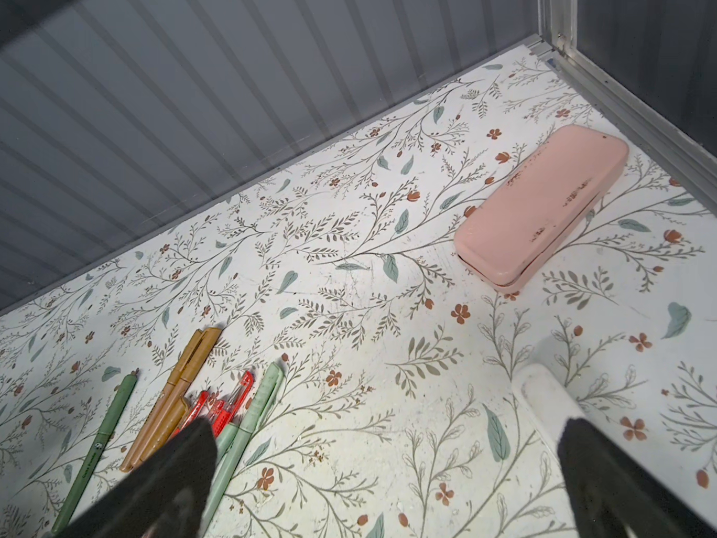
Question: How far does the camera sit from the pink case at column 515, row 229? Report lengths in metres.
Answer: 0.298 m

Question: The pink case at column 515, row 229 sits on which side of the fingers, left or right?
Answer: right

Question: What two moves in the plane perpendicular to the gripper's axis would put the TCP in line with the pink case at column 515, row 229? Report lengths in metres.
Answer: right 0.101 m; down 0.039 m

